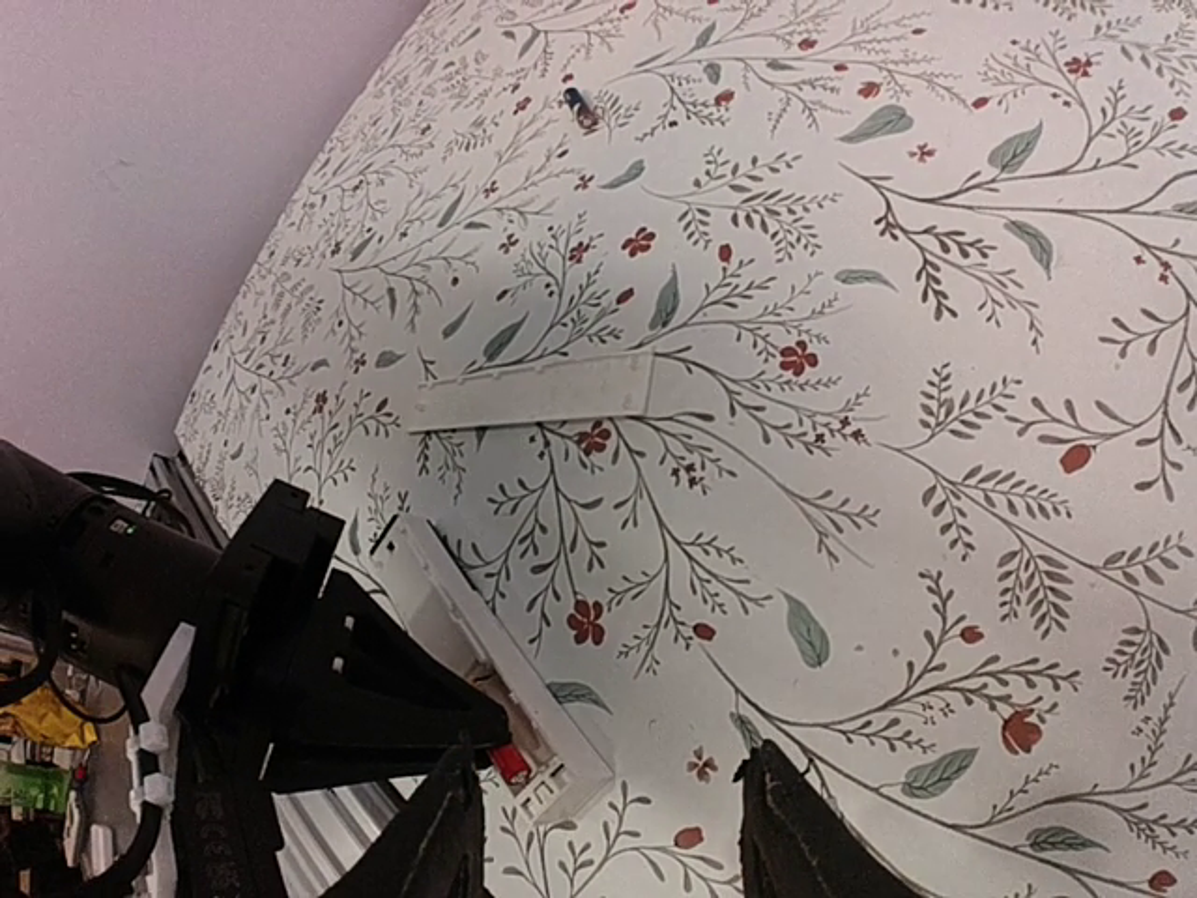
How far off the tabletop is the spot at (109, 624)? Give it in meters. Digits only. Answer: 0.150
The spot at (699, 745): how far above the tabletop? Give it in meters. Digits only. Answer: 0.000
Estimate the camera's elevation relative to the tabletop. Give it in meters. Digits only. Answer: 0.194
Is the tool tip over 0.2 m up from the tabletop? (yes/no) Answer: no
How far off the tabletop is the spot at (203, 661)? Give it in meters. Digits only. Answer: 0.127
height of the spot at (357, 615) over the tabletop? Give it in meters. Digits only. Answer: 0.072
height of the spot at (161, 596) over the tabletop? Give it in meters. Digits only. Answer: 0.137
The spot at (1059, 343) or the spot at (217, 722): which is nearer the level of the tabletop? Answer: spot at (1059, 343)
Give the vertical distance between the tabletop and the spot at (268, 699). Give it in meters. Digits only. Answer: 0.109
